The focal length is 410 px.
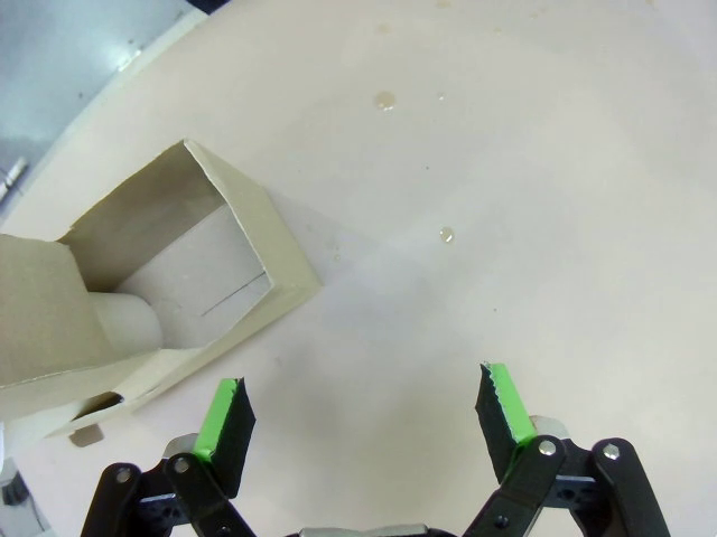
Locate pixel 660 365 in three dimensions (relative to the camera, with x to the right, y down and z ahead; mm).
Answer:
(199, 60, 211)

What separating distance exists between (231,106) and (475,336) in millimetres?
225

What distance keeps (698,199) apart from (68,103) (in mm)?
2012

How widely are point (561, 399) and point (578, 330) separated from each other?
0.144 ft

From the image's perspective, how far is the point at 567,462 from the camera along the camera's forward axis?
8.9 centimetres

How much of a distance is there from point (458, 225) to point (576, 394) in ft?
0.422

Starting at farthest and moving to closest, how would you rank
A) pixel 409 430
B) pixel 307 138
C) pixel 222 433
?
pixel 307 138, pixel 409 430, pixel 222 433

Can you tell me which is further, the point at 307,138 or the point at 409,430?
the point at 307,138

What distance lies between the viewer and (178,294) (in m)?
0.258

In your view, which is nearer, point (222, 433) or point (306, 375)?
point (222, 433)

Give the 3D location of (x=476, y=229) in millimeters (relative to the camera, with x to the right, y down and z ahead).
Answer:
(70, -27, 234)

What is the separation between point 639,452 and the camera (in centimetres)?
20.7

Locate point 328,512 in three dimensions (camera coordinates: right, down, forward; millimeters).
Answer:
(-19, 156, 234)

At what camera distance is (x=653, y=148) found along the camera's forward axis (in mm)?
220

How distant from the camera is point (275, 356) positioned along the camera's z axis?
0.807 ft

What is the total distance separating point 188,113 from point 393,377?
9.27 inches

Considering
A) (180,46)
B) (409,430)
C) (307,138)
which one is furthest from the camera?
(180,46)

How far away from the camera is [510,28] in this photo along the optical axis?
0.239 meters

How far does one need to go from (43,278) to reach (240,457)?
0.389 feet

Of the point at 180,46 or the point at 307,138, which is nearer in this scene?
the point at 307,138

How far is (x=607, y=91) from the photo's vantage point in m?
0.227

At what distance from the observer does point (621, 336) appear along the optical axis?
21.7 centimetres

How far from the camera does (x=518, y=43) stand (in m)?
0.238
